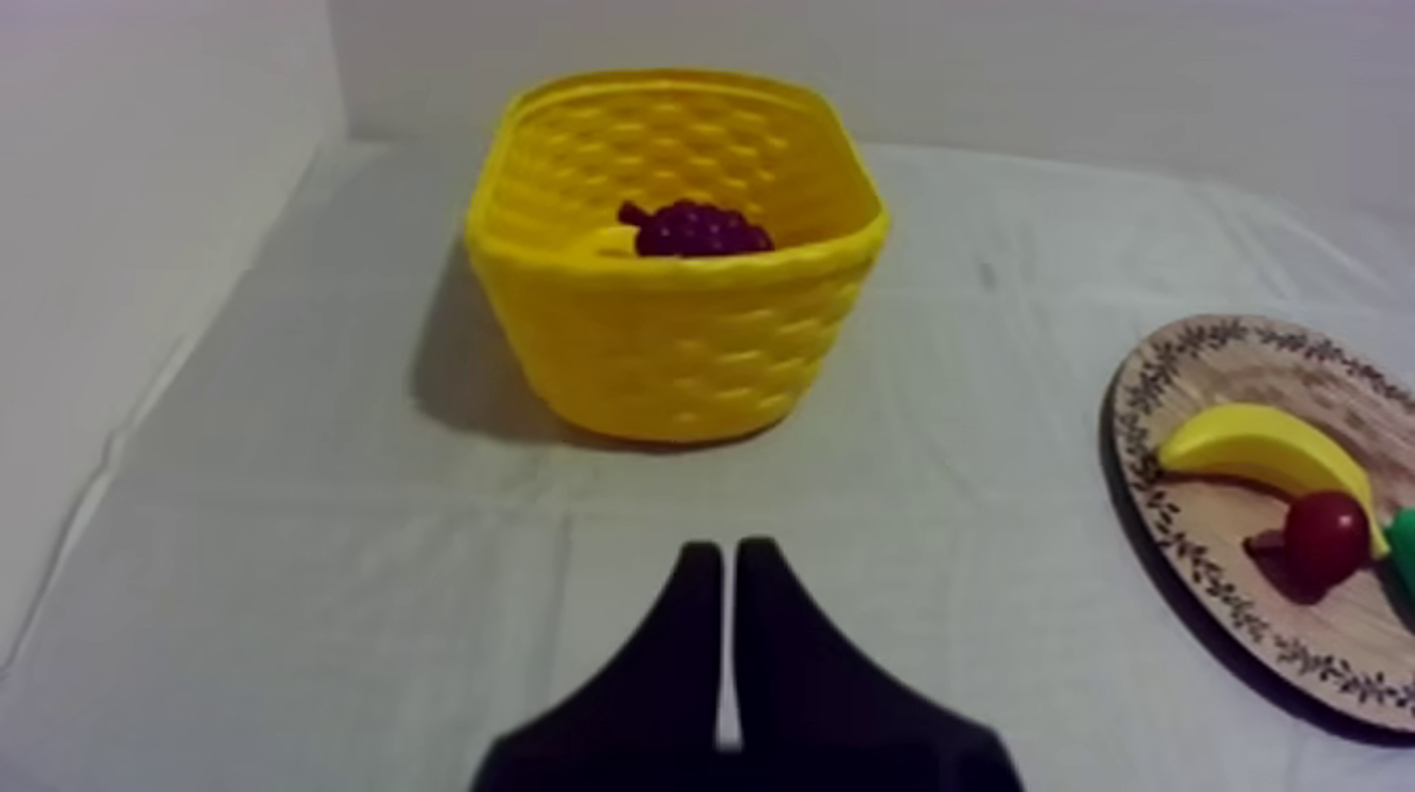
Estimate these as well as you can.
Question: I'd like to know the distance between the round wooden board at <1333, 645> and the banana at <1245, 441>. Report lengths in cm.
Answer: It comes to 12.1cm.

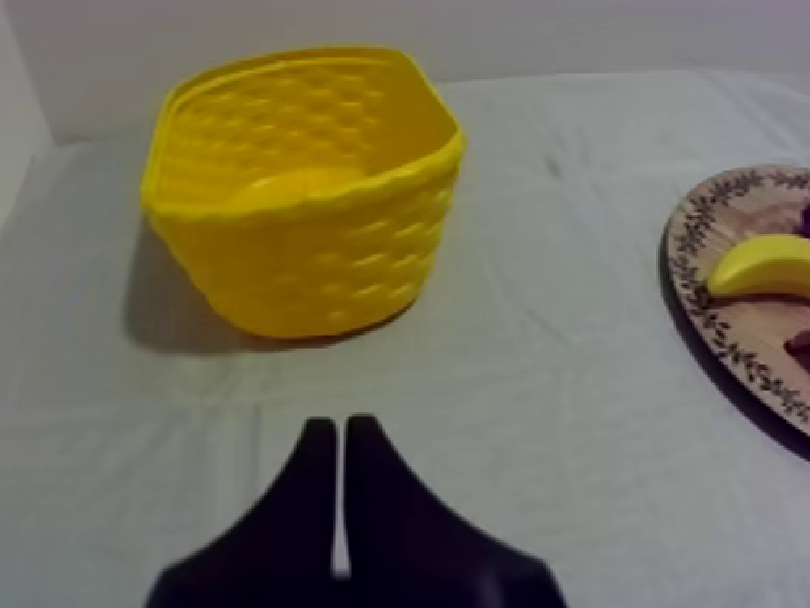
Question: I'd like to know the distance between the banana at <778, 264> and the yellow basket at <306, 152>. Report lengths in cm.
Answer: It comes to 39.2cm.

